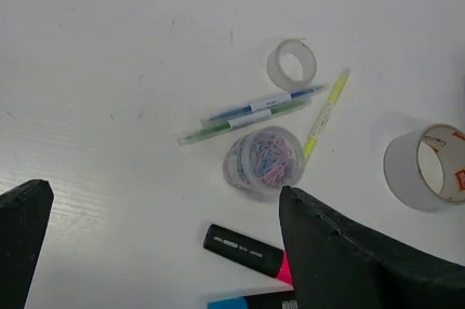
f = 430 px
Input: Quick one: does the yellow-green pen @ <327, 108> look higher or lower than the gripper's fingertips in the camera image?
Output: Higher.
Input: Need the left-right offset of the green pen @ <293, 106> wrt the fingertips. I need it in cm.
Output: Right: 12.4 cm.
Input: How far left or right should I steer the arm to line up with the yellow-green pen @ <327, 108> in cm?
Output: Right: 16.3 cm.
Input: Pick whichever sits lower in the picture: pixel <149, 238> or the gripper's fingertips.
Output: Pixel <149, 238>.
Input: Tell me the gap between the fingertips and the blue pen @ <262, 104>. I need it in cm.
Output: 30.7 cm.
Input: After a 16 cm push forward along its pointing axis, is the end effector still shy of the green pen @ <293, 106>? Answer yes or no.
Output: Yes.
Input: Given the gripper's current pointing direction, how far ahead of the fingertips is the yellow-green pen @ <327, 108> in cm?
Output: 24.1 cm.
